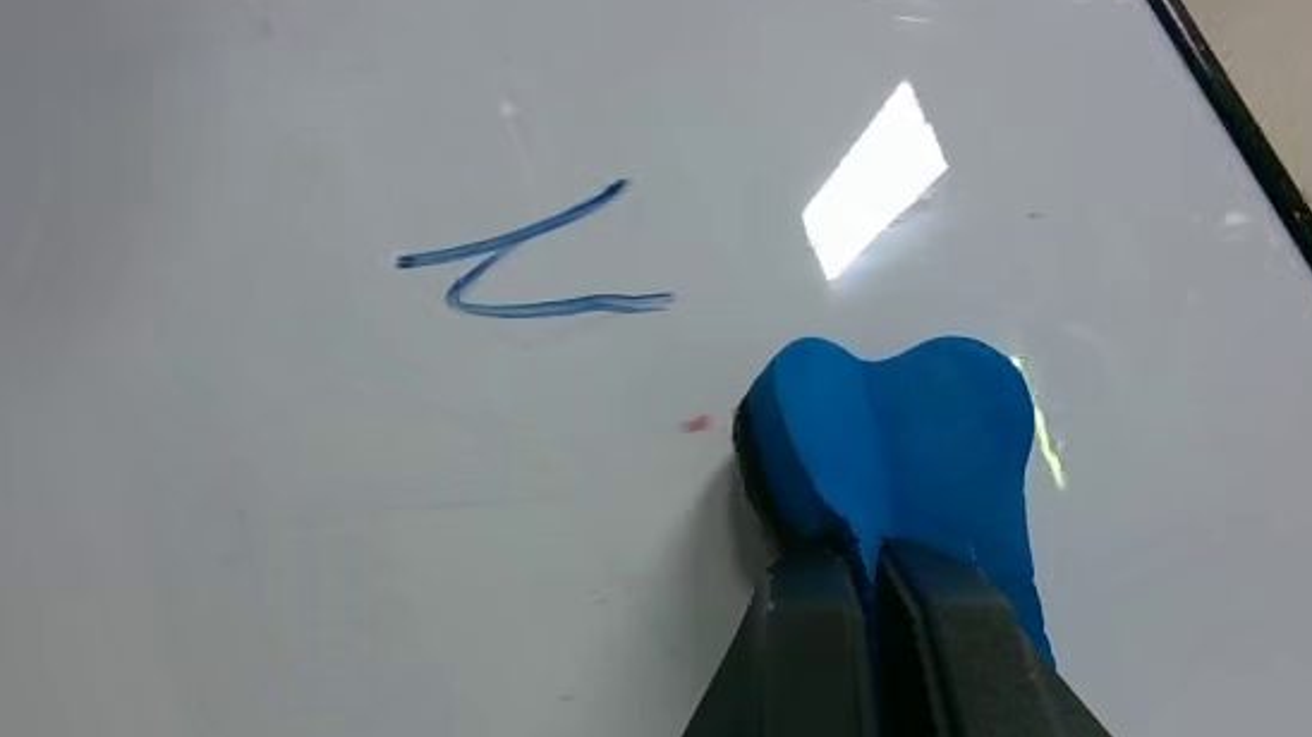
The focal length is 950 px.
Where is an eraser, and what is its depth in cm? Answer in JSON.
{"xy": [901, 460], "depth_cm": 11.0}
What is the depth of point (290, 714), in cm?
11.4
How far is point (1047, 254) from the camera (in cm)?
14.3
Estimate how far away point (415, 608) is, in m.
0.118
